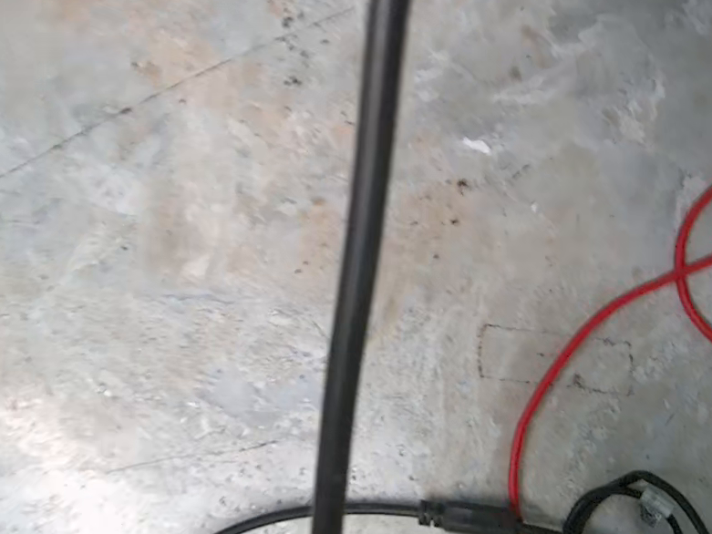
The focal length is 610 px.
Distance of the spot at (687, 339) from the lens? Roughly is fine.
23cm

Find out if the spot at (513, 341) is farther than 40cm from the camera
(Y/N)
N

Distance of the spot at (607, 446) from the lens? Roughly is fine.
23cm

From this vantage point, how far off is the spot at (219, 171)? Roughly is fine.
25cm

